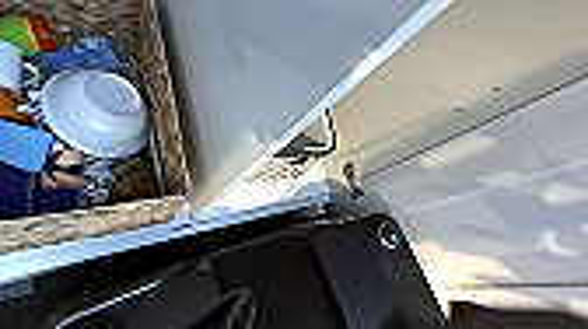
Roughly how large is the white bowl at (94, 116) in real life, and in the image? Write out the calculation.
Physical span ≈ 14.4 cm
Edge pixels: (94, 71), (94, 152)
Span in the image = 152 - 71 = 81 px
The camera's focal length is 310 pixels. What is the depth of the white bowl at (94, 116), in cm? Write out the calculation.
Distance from the camera = focal length × physical span / span in the image = 310 × 14.4 / 81 = 55.1 cm
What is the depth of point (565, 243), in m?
0.479
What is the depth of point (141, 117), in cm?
60.1
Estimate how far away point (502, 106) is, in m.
0.501
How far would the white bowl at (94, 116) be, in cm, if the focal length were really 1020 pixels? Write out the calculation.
Distance from the camera = focal length × physical span / span in the image = 1020 × 14.4 / 81 = 181.3 cm
